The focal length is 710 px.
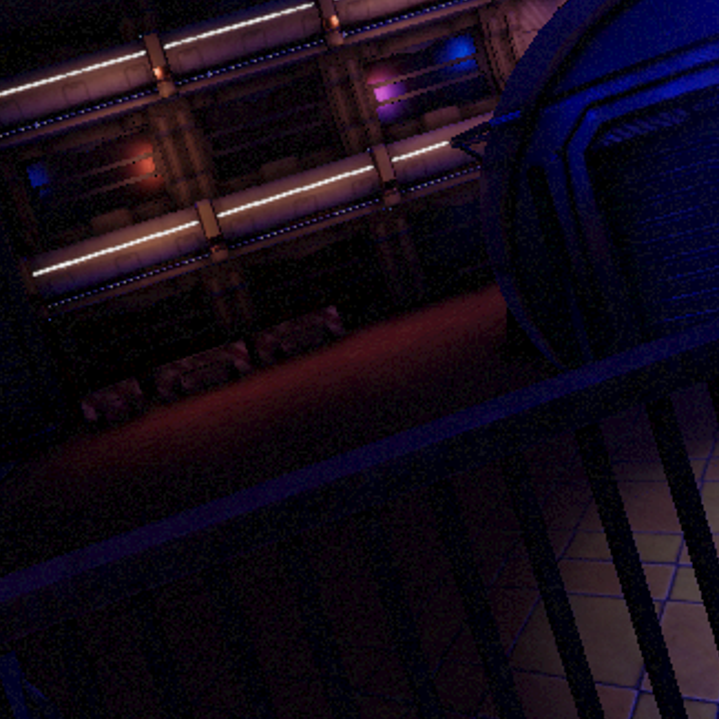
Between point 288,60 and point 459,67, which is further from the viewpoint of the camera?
point 459,67

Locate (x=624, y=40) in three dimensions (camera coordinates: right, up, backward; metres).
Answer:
(3.13, 3.81, -8.26)

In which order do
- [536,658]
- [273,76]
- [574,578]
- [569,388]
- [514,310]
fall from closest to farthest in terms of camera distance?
[569,388] < [536,658] < [574,578] < [514,310] < [273,76]

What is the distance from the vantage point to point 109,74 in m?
17.3

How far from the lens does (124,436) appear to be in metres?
15.6

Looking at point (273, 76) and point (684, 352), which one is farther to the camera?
point (273, 76)

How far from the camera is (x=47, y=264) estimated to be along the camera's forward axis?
17821 millimetres

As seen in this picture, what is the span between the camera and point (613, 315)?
8.96 metres

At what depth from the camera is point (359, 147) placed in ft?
64.5

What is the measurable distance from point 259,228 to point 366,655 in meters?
14.8

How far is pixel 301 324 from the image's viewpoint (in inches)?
752

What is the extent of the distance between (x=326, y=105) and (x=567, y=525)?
1602 cm

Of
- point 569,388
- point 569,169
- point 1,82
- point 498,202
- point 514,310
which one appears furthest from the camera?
point 1,82

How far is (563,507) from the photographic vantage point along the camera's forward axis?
7.01 meters

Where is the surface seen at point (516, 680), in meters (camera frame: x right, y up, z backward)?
(0.99, -2.04, -5.03)

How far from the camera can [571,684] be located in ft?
4.57

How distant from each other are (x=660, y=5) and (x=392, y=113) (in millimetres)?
12875

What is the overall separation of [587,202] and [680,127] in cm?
132

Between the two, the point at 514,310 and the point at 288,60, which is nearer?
the point at 514,310

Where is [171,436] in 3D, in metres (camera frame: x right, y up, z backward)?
(-3.83, -1.48, -14.29)

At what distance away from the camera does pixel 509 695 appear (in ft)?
4.45

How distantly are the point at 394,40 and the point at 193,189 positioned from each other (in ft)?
24.1

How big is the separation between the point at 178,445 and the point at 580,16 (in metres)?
9.84
